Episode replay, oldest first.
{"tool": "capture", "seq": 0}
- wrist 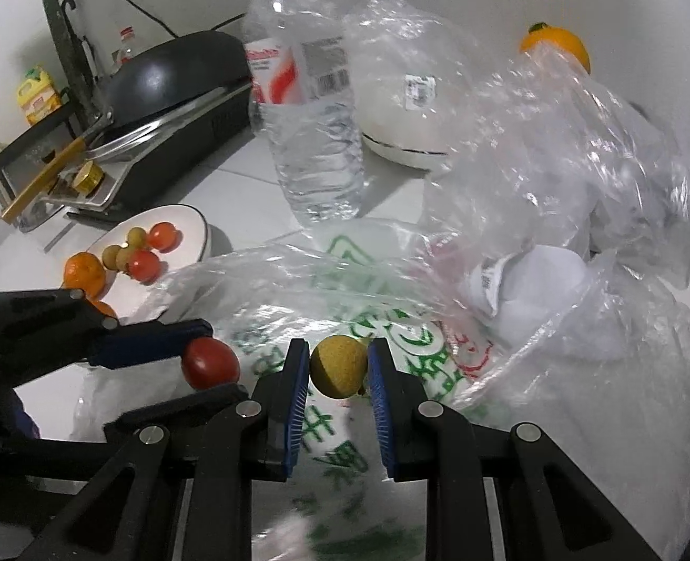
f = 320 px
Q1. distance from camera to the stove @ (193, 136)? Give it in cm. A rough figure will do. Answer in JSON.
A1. {"estimate_cm": 35}

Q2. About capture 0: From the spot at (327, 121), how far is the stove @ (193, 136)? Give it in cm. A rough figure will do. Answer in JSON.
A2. {"estimate_cm": 25}

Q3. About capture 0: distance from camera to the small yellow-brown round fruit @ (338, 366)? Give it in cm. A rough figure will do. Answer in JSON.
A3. {"estimate_cm": 12}

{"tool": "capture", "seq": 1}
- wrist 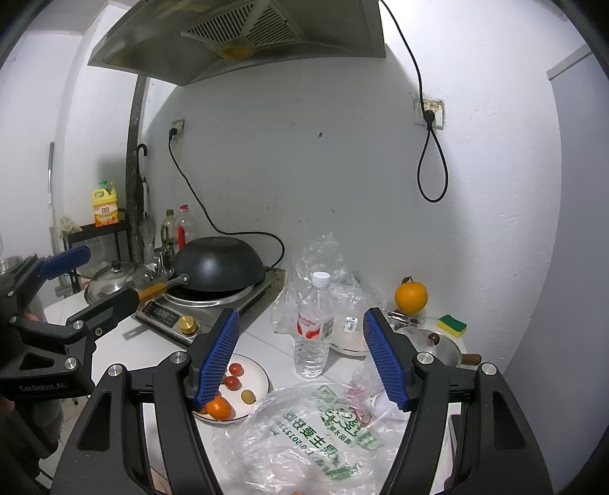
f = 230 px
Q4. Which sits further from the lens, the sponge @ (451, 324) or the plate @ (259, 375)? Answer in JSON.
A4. {"estimate": "sponge"}

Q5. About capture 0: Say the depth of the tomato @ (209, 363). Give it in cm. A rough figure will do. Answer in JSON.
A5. {"estimate_cm": 12}

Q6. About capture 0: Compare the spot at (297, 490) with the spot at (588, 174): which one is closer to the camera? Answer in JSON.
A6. {"estimate": "spot at (588, 174)"}

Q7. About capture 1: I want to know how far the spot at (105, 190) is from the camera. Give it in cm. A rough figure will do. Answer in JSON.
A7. {"estimate_cm": 83}

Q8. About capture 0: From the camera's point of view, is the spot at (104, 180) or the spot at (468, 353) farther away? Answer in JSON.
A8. {"estimate": "spot at (104, 180)"}

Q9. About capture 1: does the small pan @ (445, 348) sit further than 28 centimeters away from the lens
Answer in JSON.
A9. {"estimate": true}

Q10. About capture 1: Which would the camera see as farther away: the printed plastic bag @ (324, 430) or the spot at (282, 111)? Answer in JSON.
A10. {"estimate": "spot at (282, 111)"}

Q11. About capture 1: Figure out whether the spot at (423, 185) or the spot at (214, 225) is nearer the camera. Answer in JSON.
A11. {"estimate": "spot at (423, 185)"}

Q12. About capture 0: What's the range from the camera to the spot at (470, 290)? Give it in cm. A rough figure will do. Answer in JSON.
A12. {"estimate_cm": 13}

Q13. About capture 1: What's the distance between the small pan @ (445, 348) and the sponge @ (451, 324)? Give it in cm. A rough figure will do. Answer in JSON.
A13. {"estimate_cm": 20}

